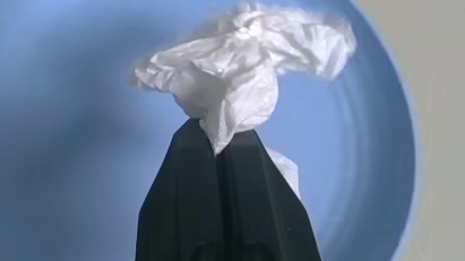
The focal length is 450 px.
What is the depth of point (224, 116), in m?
0.11
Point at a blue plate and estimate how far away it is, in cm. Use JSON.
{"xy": [46, 147], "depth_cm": 18.2}
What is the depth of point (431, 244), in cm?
21.8
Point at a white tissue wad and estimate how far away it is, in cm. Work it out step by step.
Position in the image: (244, 67)
Opposite edges: (219, 17), (276, 104)
Size in the image = √((276 − 219)² + (104 − 17)²) = 104 px
Actual size ≈ 2.9 cm
Depth = focal length × actual size / size in the image = 450 × 2.9 / 104 = 12.5 cm
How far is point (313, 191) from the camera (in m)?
0.20
